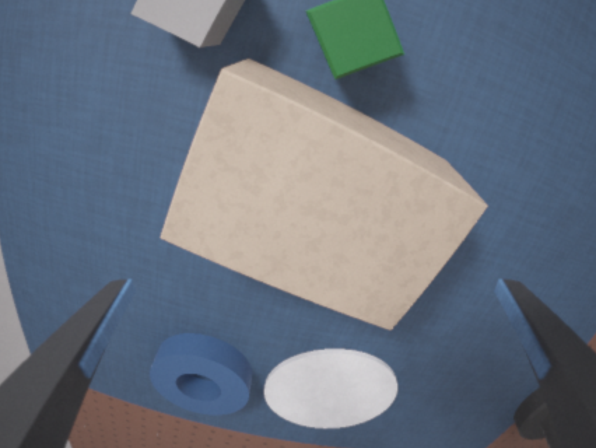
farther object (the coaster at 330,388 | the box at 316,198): the coaster
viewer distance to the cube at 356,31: 12cm
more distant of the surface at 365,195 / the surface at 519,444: the surface at 519,444
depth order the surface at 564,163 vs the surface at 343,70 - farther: the surface at 564,163
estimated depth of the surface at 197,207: 13cm
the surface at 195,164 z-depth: 12cm
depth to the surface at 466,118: 16cm
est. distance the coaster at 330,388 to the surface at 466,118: 20cm
